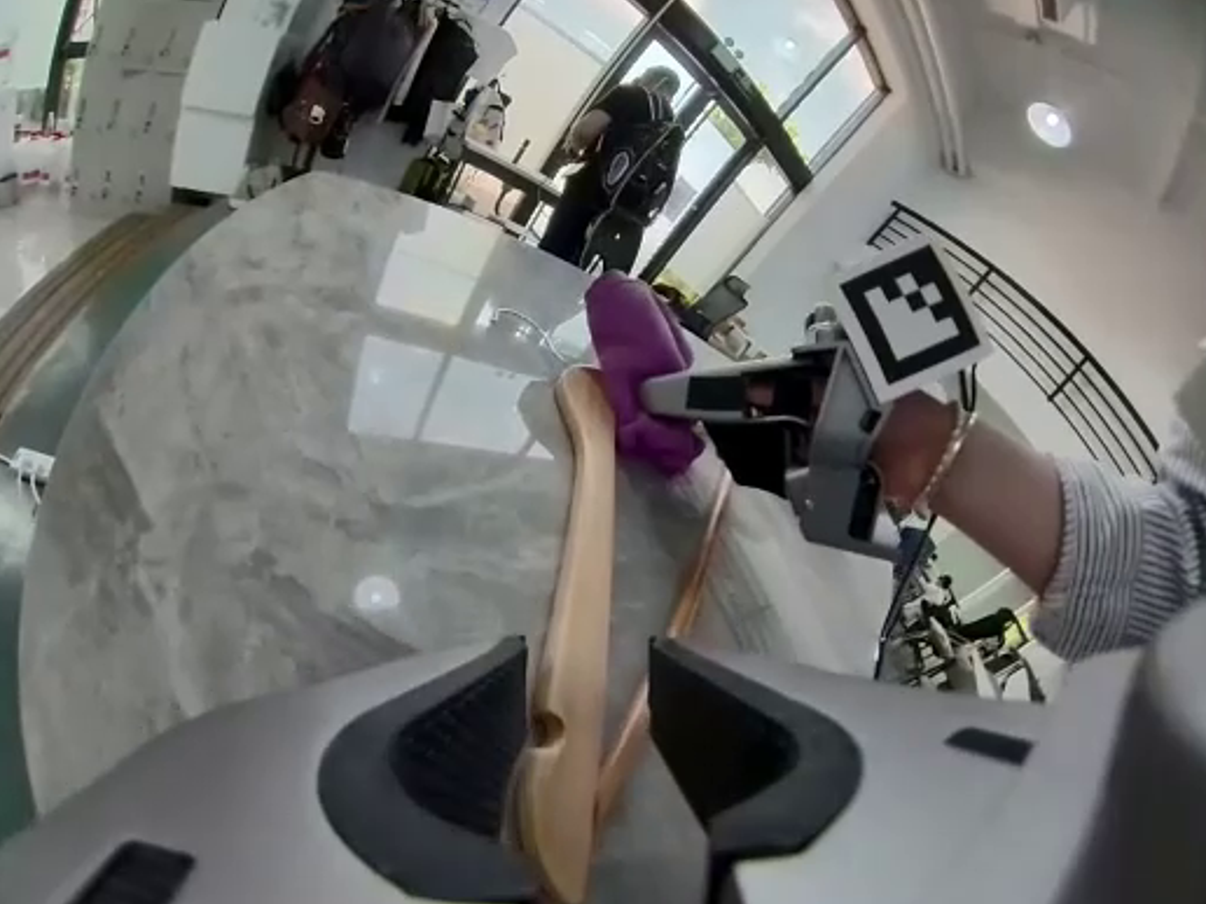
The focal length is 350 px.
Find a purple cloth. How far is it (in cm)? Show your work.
Pixel: (634, 332)
Endpoints: (604, 383), (691, 362)
Apparent size = sqrt((691 - 604)^2 + (383 - 362)^2) = 89 px
True size: about 6.2 cm
Depth = focal length * true size / apparent size = 350 * 6.2 / 89 = 24.4 cm
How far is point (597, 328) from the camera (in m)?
0.252
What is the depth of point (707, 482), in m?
0.281
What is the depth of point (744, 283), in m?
3.305
